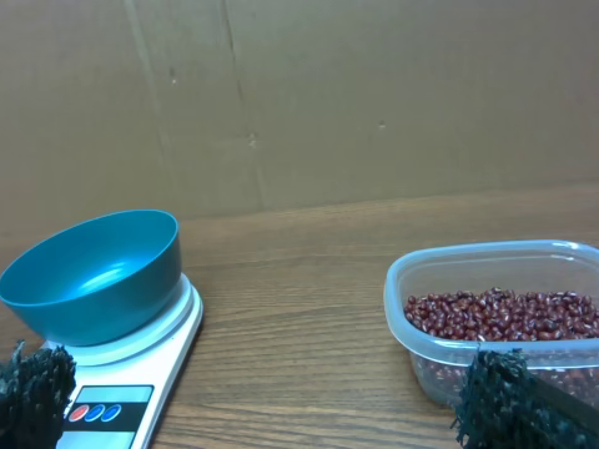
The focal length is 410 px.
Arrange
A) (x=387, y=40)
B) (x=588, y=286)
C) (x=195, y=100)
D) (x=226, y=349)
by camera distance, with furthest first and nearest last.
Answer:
(x=195, y=100), (x=387, y=40), (x=226, y=349), (x=588, y=286)

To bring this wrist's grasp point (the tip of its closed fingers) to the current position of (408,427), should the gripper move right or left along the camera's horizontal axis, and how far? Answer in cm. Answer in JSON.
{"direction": "right", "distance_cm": 8.1}

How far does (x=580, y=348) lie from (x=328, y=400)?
0.548 feet

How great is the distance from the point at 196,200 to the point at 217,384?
0.381 metres

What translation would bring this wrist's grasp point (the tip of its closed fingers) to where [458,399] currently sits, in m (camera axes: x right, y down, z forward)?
(0.113, 0.083, 0.184)

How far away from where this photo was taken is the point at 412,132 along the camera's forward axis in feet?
1.884

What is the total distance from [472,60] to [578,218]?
9.08 inches

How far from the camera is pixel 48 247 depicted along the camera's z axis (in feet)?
1.335

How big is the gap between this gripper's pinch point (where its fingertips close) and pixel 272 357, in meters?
0.276

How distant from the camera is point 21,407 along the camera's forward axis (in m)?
0.072

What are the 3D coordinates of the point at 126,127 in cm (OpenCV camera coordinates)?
(-27.3, -15.3, 61.9)

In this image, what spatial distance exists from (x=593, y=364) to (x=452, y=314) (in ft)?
0.306

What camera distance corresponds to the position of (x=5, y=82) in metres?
0.609

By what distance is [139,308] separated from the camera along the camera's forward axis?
1.102 feet

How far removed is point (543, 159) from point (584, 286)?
31.4 centimetres

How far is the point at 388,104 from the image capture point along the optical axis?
56.2 centimetres

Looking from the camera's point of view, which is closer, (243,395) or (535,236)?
(243,395)

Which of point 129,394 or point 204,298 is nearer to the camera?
point 129,394

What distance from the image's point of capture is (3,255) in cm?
65.8

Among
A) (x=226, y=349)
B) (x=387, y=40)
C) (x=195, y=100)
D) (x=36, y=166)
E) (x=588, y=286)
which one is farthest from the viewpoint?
(x=36, y=166)

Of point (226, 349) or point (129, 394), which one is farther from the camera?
point (226, 349)

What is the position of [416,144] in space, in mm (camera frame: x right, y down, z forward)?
(163, -113, 580)

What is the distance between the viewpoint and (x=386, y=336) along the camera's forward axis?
0.363 metres

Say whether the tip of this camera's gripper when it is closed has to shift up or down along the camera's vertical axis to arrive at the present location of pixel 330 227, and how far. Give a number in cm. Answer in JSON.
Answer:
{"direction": "up", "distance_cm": 3.0}

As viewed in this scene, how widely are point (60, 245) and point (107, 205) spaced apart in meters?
0.285

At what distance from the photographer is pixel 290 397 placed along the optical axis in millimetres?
316

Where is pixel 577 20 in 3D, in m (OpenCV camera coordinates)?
(0.326, -0.240, 0.494)
